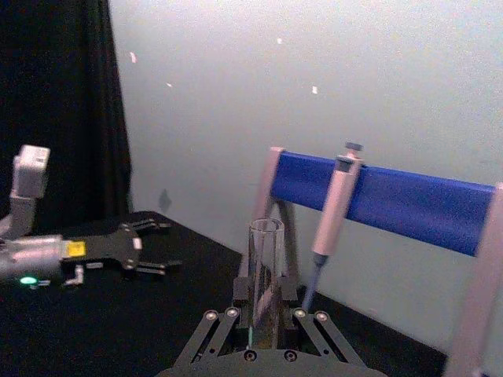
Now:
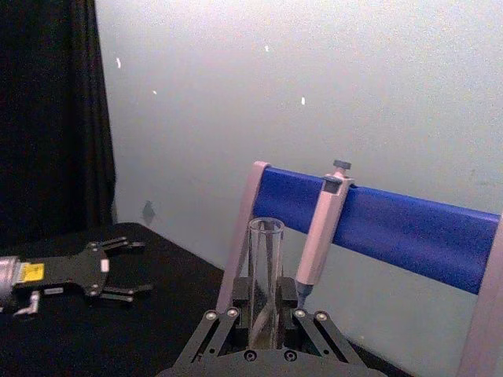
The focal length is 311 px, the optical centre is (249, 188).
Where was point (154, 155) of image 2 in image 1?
[170, 146]
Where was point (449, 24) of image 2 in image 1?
[452, 13]
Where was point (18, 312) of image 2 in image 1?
[66, 283]
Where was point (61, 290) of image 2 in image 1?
[101, 264]
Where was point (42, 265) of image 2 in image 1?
[82, 243]
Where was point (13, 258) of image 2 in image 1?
[58, 236]
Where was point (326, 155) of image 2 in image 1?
[338, 137]
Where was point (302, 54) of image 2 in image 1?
[313, 44]
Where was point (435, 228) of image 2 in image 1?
[439, 200]
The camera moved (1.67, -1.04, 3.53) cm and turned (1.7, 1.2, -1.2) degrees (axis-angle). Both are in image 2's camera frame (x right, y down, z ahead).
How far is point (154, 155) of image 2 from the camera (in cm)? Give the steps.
Match in image 1: (170, 146)
Lens distortion: small
With the camera's turn undone = (170, 146) rotated by (-1.7, -1.2, 1.2) degrees = (164, 153)
Parallax in x = 164 - 154 = 10 px
Pixels from centre = 164 - 249 = -85 px
Depth = (focal length · move right - pixels from centre · move ahead) / parallax = (311 · 1.67 - (-85) · 3.53) / 10 = (519.37 - (-300.05)) / 10 = 819.42 / 10 = 81.9 cm
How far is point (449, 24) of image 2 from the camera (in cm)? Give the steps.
Match in image 1: (452, 13)
Lens distortion: small
With the camera's turn undone = (452, 13) rotated by (-1.7, -1.2, 1.2) degrees = (443, 31)
Parallax in y = 31 - 24 = 7 px, too small to triangulate
Depth ≈ 34.3 cm
